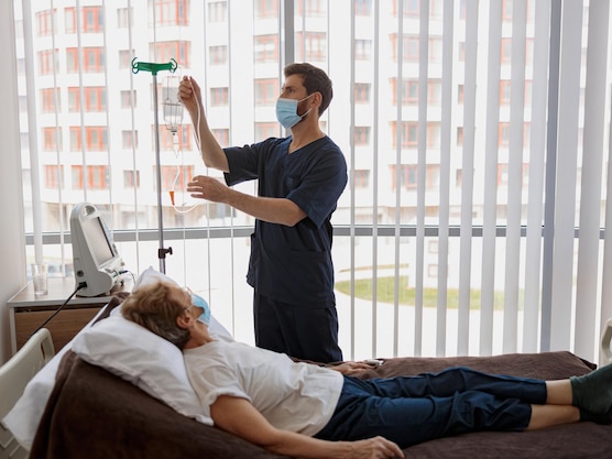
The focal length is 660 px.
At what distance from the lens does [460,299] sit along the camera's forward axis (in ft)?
10.0

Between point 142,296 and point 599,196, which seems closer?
point 142,296

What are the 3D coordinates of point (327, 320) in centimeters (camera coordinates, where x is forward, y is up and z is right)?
(242, -34, 8)

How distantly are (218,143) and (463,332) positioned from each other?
56.4 inches

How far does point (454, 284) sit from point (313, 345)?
0.95m

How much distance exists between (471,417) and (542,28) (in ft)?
6.23

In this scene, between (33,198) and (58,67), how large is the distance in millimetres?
560

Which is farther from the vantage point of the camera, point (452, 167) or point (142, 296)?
point (452, 167)

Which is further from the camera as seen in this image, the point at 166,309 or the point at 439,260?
the point at 439,260

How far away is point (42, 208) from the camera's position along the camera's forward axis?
9.13 ft

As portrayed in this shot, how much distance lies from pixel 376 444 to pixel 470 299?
1545mm

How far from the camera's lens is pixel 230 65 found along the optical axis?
2861mm

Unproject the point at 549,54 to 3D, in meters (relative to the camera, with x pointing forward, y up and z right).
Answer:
(2.96, 0.79, 1.10)

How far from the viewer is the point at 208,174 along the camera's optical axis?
2895mm

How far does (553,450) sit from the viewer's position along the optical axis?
1703 millimetres

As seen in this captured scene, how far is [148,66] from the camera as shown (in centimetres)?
228

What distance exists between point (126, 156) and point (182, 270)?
561 mm

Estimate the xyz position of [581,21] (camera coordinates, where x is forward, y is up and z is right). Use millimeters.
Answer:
(2911, 921, 1220)

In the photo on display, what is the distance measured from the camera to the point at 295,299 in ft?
7.87

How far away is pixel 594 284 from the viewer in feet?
9.99

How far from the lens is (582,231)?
9.89 feet
